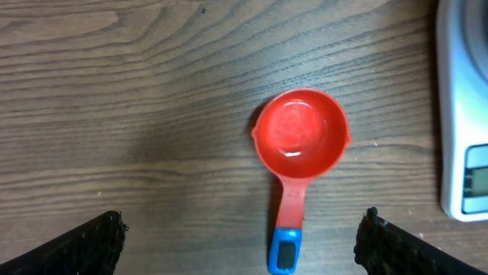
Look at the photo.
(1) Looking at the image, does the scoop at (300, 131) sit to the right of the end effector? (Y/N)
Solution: Y
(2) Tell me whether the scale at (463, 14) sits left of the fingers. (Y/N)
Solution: N
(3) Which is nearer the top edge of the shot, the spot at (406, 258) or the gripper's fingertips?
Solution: The gripper's fingertips are nearer the top of the shot than the spot at (406, 258).
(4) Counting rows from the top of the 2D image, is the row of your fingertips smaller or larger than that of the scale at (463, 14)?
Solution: The row number is larger for the fingertips.
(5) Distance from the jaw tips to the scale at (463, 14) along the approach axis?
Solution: Still 113mm.
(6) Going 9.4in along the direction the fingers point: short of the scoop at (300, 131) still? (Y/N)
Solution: N
